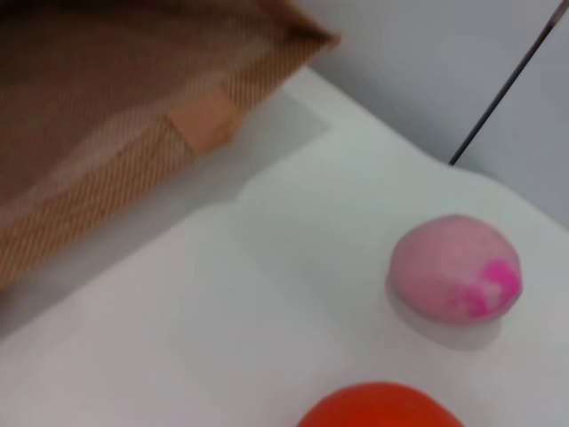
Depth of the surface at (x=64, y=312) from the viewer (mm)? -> 263 mm
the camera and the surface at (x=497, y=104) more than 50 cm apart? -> No
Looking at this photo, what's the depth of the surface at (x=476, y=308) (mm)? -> 244 mm
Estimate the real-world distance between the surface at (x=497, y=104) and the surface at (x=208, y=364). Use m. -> 0.252 m
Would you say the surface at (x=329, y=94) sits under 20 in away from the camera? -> Yes
